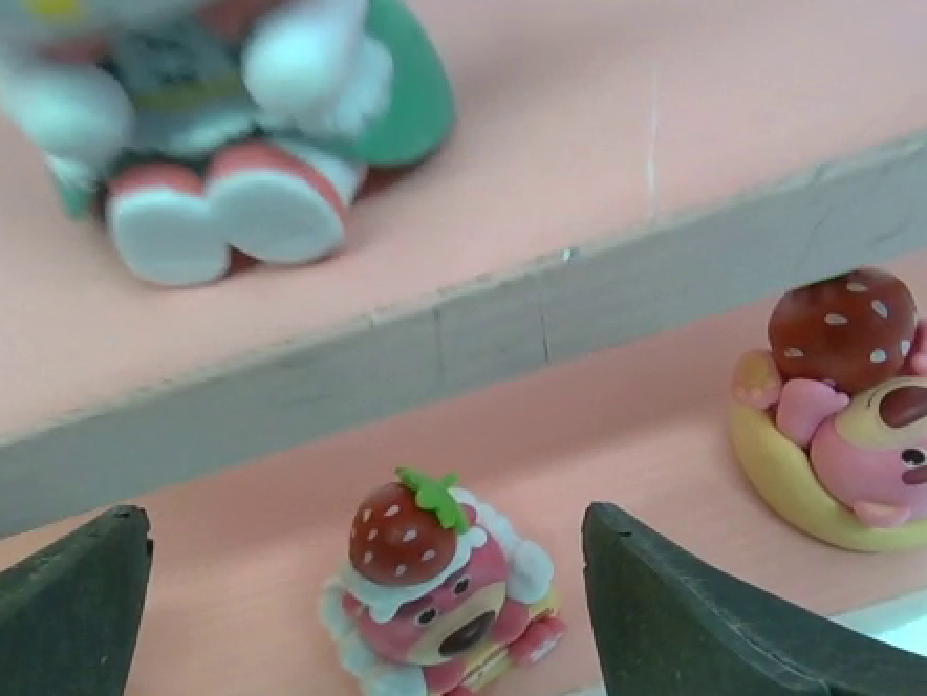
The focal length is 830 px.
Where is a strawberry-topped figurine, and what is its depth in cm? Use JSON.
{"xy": [439, 598], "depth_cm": 17.0}
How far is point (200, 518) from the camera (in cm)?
25.2
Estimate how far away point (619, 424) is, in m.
0.237
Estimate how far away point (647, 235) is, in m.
0.065
